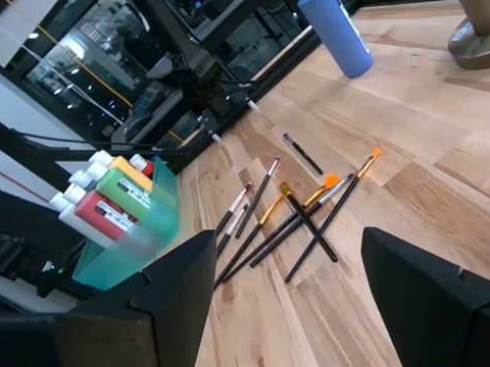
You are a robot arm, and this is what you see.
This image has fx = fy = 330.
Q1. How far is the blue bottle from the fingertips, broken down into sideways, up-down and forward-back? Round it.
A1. Right by 7 centimeters, up by 11 centimeters and forward by 40 centimeters.

